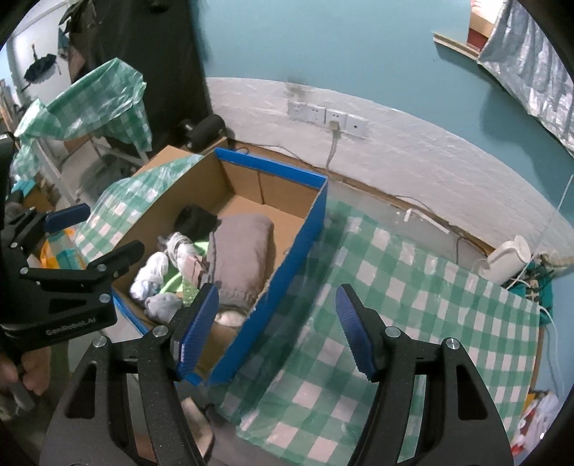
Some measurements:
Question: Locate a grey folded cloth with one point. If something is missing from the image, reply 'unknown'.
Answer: [240, 247]

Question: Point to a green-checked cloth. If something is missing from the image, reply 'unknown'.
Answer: [412, 304]

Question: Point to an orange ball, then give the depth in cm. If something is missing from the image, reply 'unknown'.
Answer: unknown

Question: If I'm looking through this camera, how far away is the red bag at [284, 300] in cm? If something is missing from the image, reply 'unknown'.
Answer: unknown

